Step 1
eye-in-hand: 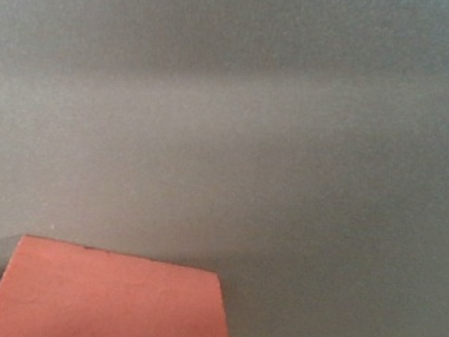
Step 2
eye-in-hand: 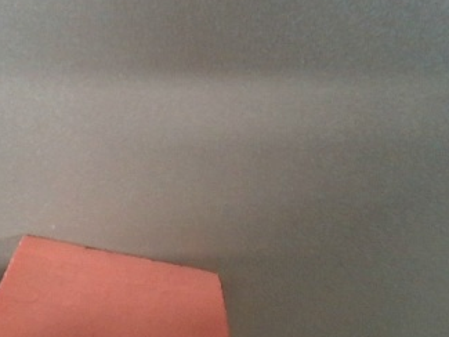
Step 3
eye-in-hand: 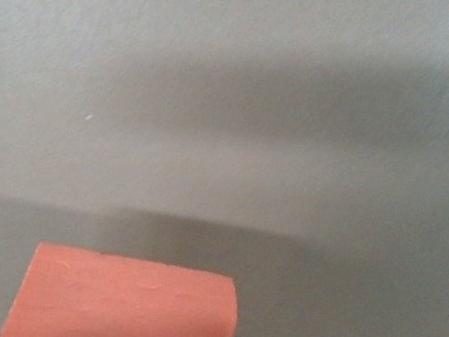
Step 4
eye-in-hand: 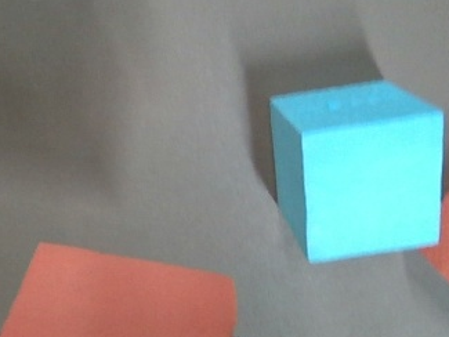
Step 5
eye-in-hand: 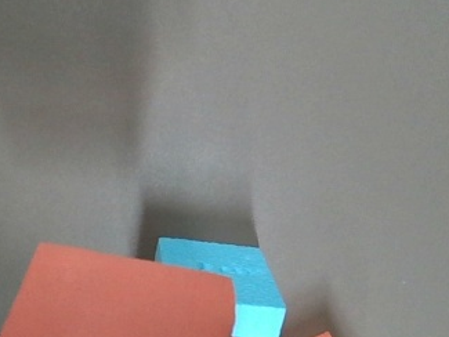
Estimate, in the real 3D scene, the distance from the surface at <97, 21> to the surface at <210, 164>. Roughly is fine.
94 millimetres

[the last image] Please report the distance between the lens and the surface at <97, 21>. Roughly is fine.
252 millimetres

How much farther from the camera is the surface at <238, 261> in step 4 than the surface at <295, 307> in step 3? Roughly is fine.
58 millimetres

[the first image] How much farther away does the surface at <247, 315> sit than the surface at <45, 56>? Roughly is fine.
38 millimetres

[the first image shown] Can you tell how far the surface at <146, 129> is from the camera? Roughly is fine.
150 millimetres

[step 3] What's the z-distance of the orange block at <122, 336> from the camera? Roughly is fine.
130 millimetres

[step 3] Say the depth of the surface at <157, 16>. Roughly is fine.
215 millimetres

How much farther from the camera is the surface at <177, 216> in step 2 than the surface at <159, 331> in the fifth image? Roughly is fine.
26 millimetres

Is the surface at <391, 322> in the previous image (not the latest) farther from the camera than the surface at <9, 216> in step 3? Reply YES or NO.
YES

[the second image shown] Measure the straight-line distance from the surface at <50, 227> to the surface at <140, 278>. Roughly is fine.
32 millimetres

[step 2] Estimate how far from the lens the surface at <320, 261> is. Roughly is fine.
172 millimetres

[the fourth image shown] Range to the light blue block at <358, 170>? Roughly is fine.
231 millimetres

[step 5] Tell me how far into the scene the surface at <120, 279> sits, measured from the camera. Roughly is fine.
150 millimetres

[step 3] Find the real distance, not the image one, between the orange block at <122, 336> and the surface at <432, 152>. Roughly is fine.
160 millimetres

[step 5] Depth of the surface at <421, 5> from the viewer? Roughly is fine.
279 millimetres

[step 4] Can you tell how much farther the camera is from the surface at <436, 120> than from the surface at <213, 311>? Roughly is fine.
81 millimetres

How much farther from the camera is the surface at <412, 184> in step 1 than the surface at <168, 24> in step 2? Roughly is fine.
26 millimetres

